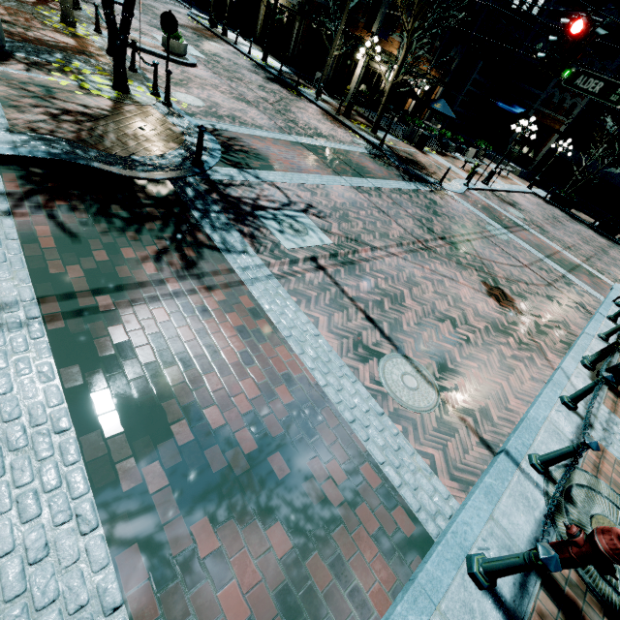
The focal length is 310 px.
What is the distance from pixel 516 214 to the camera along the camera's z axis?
16297 mm

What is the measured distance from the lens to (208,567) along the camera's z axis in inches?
97.6

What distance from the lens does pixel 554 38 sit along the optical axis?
21.4ft

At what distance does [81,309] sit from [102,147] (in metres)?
4.48

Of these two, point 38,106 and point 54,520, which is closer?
point 54,520

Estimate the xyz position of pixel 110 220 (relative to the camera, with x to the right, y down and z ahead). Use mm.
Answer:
(-3158, -1422, 4918)

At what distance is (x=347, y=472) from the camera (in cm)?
342

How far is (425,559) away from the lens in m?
3.03

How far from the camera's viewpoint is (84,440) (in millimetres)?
2777

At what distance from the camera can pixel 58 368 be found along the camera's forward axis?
123 inches

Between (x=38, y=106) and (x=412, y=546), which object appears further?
(x=38, y=106)

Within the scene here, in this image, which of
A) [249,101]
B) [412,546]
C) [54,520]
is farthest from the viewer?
[249,101]

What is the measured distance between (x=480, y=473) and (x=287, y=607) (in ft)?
9.45

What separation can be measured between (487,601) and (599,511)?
249cm

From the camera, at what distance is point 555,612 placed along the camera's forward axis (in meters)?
3.07

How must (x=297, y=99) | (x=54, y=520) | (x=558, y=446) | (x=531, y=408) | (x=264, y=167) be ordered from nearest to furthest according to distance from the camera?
(x=54, y=520) → (x=558, y=446) → (x=531, y=408) → (x=264, y=167) → (x=297, y=99)

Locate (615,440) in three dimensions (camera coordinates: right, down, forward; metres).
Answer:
(5.26, 2.24, 5.34)

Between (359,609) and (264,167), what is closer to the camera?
(359,609)

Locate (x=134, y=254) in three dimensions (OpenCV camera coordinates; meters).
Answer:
(-2.60, -0.82, 4.58)

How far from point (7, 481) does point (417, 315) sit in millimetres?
5965

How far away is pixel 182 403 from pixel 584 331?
9.88m

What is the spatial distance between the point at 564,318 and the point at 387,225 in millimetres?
5602

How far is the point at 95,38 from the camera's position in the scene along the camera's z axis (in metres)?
11.1
